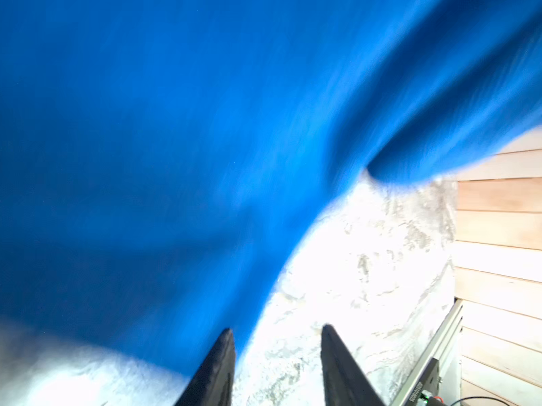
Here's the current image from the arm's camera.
nearest to cam (the spot at pixel (150, 377)|the spot at pixel (291, 375)) - the spot at pixel (150, 377)
camera range to the spot at pixel (277, 350) - 17.1 centimetres
the spot at pixel (305, 300) or the spot at pixel (151, 325) in front - the spot at pixel (151, 325)
depth reading for the spot at pixel (144, 388) - 11.6 centimetres
measured depth of the spot at pixel (344, 207) - 21.9 centimetres
d(the spot at pixel (344, 207), the spot at pixel (305, 300)) - 8.9 centimetres
the spot at pixel (151, 325) distance from the spot at pixel (291, 375) - 12.5 centimetres
